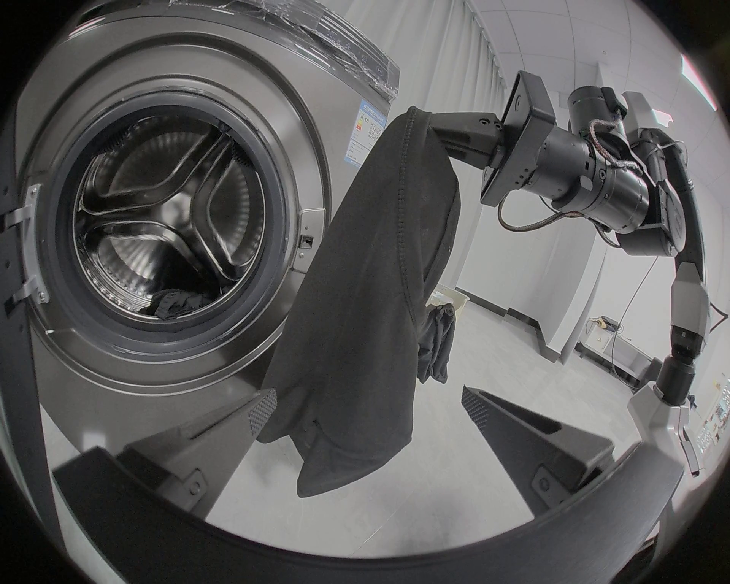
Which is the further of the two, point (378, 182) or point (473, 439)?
point (473, 439)

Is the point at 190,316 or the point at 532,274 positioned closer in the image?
the point at 190,316

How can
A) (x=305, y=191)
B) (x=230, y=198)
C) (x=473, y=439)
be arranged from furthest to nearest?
(x=473, y=439) > (x=230, y=198) > (x=305, y=191)

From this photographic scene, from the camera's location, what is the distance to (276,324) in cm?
32.3

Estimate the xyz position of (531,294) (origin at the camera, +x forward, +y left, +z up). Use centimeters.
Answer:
(196.6, -203.6, -4.4)

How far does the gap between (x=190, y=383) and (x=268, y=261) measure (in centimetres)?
23.4

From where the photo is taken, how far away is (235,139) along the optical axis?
171 millimetres

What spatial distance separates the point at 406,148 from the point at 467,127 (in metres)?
0.05

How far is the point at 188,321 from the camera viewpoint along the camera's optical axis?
253 mm

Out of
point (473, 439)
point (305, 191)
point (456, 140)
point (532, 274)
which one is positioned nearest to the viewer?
point (456, 140)

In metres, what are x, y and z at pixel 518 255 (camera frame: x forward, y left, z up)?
(1.909, -1.786, 0.416)

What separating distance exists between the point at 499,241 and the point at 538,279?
67.6cm

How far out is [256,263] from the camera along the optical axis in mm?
293

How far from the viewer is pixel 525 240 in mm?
1840

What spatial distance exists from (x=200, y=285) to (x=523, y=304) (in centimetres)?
290.5

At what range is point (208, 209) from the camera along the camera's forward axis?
37.3cm

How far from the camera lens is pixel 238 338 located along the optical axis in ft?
0.91

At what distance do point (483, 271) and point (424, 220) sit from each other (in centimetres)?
250.7

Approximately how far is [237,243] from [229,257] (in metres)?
0.04

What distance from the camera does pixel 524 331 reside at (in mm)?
1731

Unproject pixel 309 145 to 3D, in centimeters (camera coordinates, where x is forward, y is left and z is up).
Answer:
(22.8, 7.5, 20.0)

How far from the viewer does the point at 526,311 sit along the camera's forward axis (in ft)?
6.67

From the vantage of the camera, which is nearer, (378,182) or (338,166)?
(378,182)
